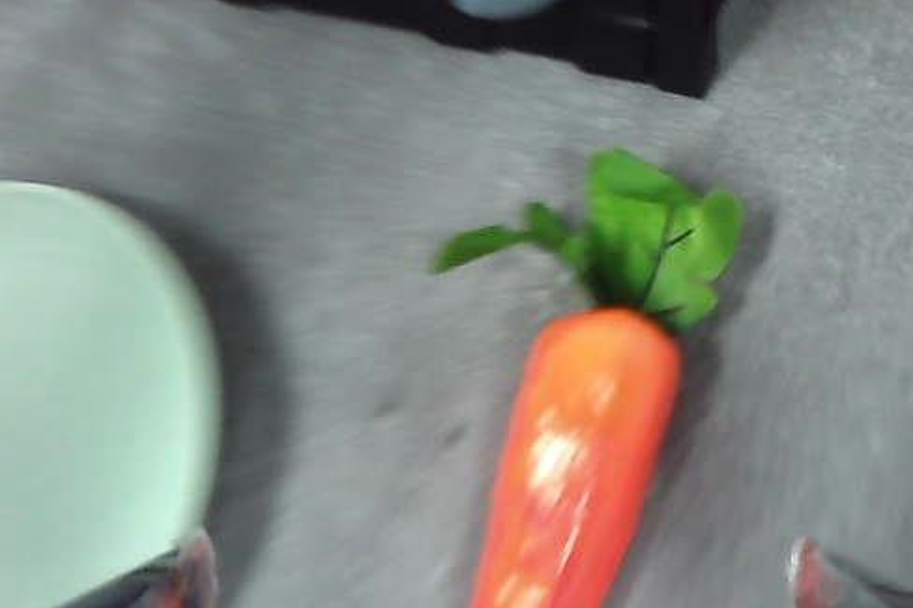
Input: Does reaching the green plate at (58,375) mean moving the hand left or right?
Output: left
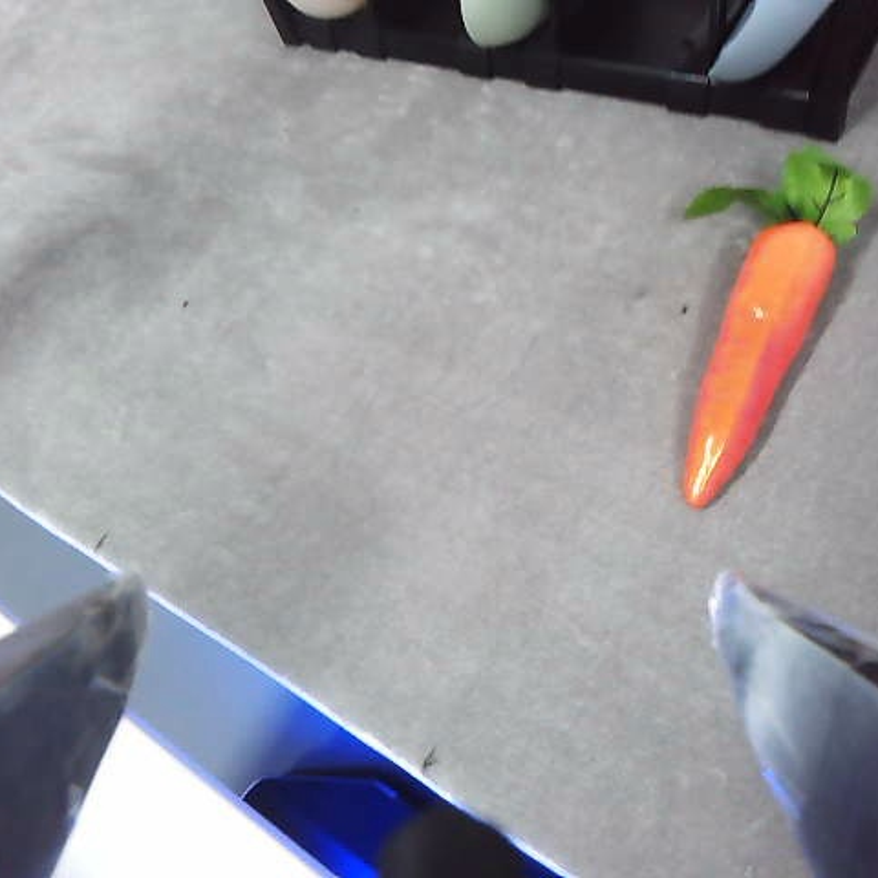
Input: Does reaching the carrot at (814,211) mean moving the hand left or right?
Output: right
